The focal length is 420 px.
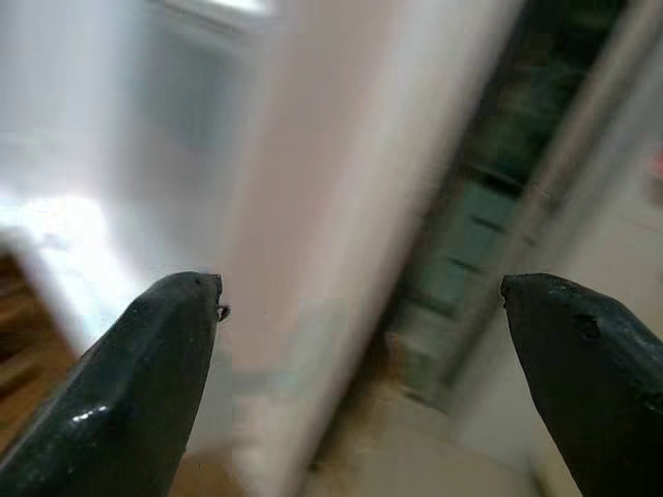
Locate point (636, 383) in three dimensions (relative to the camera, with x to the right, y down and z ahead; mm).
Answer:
(45, 21, 62)

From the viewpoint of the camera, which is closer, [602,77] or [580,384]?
[580,384]

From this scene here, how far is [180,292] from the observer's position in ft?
0.262

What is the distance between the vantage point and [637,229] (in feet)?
2.806

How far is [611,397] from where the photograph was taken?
0.066m

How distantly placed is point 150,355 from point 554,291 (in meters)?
0.073

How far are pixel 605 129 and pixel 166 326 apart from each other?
1.073m

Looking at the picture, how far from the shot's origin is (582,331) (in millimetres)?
72

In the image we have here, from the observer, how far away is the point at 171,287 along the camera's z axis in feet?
0.268

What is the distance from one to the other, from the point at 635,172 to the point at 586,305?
0.958 m

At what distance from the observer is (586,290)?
8.0cm

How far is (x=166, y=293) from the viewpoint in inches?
3.10

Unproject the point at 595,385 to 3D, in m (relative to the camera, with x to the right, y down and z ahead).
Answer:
(0.043, 0.024, 0.069)

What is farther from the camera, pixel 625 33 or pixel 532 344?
pixel 625 33

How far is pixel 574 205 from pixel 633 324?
96.9 cm

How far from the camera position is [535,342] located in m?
0.088

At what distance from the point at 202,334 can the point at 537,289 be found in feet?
0.225

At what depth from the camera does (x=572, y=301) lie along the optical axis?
0.076 meters

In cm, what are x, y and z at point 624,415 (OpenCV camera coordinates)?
(4.4, 2.6, 6.4)
